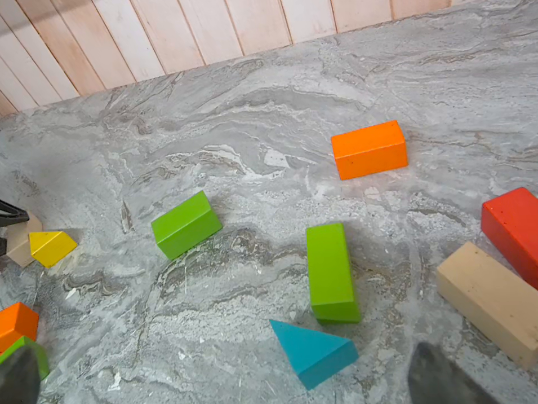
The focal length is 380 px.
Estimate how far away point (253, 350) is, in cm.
28.6
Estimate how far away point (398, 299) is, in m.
0.267
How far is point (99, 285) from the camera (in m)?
0.396
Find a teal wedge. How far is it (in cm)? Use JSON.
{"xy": [314, 350], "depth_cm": 23.9}
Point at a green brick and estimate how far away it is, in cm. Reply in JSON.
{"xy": [333, 272], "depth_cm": 26.9}
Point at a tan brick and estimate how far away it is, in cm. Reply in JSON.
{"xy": [502, 303], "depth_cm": 21.5}
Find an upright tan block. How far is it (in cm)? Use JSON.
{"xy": [21, 241], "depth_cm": 44.3}
